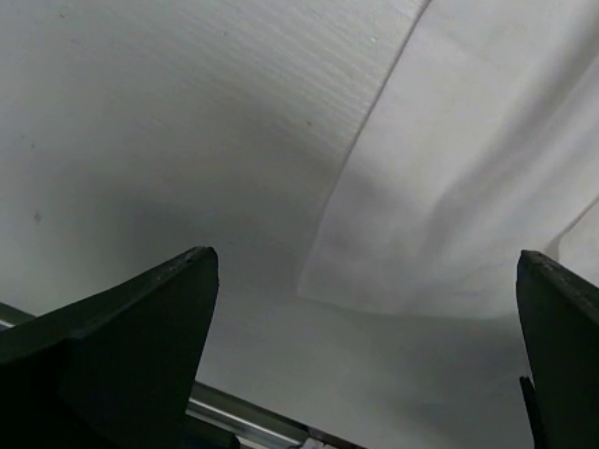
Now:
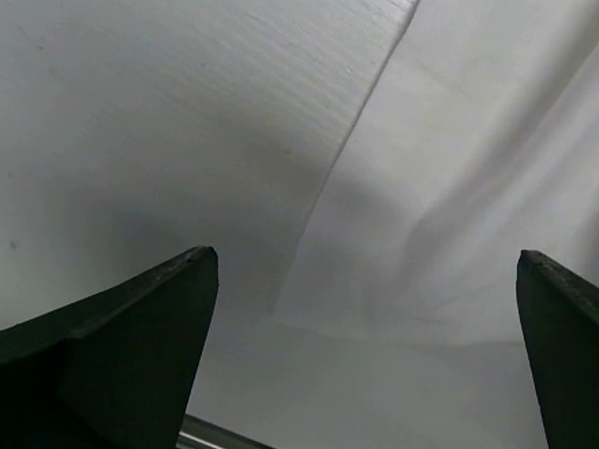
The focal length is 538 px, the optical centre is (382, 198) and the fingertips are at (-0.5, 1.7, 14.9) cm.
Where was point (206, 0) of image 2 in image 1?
out of view
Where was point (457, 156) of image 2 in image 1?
[483, 127]
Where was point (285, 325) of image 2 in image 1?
[308, 299]
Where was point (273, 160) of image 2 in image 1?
[296, 132]
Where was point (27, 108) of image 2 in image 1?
[50, 80]
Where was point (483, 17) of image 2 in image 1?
out of view
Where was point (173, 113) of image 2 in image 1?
[196, 85]
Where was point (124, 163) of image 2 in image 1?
[147, 138]
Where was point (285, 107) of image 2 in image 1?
[309, 77]
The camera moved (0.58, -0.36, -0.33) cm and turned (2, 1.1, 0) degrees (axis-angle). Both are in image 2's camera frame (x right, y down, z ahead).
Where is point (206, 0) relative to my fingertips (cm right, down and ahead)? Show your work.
In image 1: out of view, so can't triangulate
Estimated depth ≈ 20.0 cm
Right of the camera = (x - centre x) * depth / focal length = (206 - 382) * 20.0 / 538 = -6.5 cm
Down from the camera = (y - centre y) * depth / focal length = (0 - 198) * 20.0 / 538 = -7.4 cm
Offset = (right, down, depth) - fingertips = (-6.5, -7.4, 20.0) - (-0.5, 1.7, 14.9) = (-6.0, -9.1, 5.1) cm
Is that point where the fingertips would close? no
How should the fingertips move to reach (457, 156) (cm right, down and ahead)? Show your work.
In image 1: (483, 127)
Lens distortion: small
Corrected for the turn = (483, 127) rotated by (-2, -1.1, 0) degrees = (472, 146)
Disparity in x = 472 - 457 = 15 px
Pixels from centre = 472 - 382 = 90 px
Depth = (focal length * move right - pixels from centre * move ahead) / disparity = (538 * 0.58 - 90 * (-0.33)) / 15 = (312.04 - (-29.7)) / 15 = 341.74 / 15 = 22.8 cm
Right of the camera = (x - centre x) * depth / focal length = (457 - 382) * 22.8 / 538 = 3.2 cm
Down from the camera = (y - centre y) * depth / focal length = (156 - 198) * 22.8 / 538 = -1.8 cm
Offset = (right, down, depth) - fingertips = (3.2, -1.8, 22.8) - (-0.5, 1.7, 14.9) = (3.7, -3.5, 7.9) cm
Is that point where the fingertips would close? no
